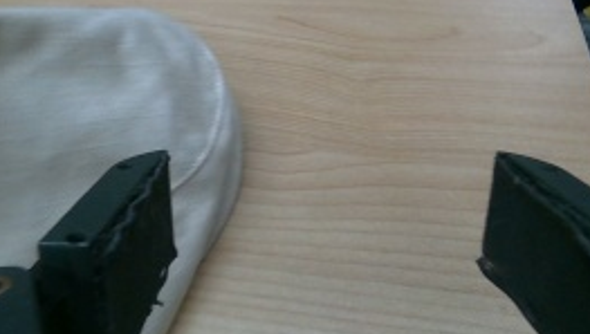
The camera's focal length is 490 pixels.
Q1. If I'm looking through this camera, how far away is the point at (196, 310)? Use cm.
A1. 16.8

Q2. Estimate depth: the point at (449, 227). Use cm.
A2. 18.3

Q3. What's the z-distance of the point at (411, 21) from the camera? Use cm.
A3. 26.3

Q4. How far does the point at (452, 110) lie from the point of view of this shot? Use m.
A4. 0.220

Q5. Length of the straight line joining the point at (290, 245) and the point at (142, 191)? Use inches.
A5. 4.1

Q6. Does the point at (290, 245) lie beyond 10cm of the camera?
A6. Yes

